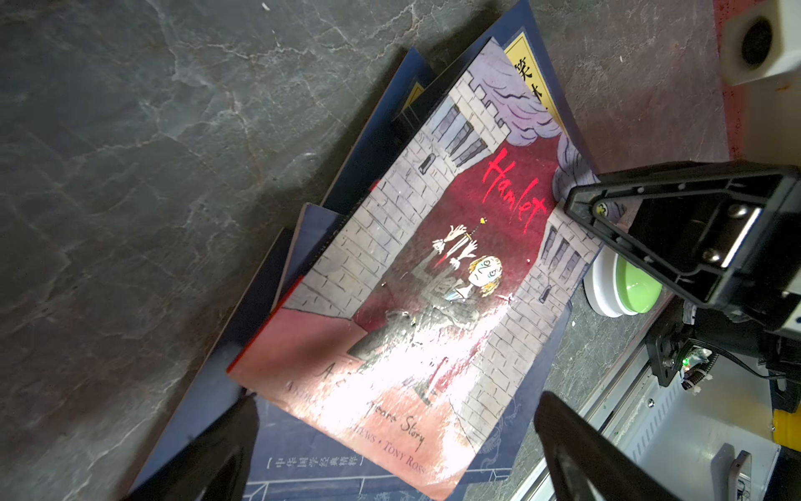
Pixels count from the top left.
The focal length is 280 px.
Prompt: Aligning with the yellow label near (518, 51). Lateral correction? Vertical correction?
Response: Right by 3.3 inches and up by 4.5 inches.

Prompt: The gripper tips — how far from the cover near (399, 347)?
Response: Roughly 1.8 inches.

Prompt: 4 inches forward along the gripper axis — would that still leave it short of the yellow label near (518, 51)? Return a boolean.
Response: True

